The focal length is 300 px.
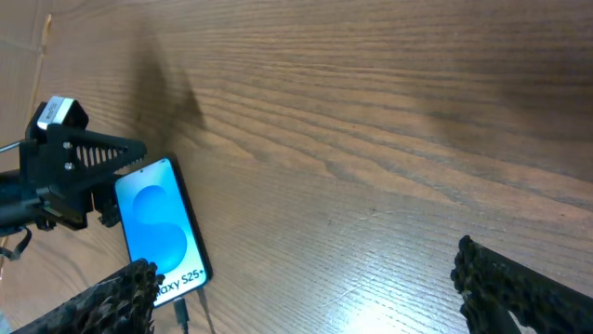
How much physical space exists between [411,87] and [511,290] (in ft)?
0.592

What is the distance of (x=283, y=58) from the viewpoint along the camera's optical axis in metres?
0.291

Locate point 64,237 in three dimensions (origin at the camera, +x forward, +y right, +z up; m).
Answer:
(0.512, -0.400, -0.122)

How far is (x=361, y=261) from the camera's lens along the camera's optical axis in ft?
0.756

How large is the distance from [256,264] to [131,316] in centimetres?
20.7

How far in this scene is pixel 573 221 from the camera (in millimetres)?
168

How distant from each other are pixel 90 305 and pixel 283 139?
223 mm

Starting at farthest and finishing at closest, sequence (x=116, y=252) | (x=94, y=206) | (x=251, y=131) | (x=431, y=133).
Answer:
(x=116, y=252), (x=94, y=206), (x=251, y=131), (x=431, y=133)

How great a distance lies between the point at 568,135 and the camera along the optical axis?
173 mm

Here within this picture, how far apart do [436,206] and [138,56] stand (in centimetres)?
44.3

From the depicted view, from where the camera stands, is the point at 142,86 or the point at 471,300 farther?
the point at 142,86

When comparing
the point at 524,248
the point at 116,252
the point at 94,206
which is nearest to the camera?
the point at 524,248

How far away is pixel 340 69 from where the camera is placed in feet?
0.841

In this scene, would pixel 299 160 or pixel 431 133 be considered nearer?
pixel 431 133

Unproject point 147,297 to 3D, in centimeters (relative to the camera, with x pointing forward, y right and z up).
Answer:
(9.1, -4.5, -4.0)

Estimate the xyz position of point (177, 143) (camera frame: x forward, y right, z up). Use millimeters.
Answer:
(366, -144, 28)

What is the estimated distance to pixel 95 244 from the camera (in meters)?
0.453

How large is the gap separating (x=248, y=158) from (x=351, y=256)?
137 millimetres

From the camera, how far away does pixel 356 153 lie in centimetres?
24.1

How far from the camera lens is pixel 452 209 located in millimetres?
201

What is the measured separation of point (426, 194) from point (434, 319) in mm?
83

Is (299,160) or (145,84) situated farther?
(145,84)

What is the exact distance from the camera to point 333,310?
239 mm
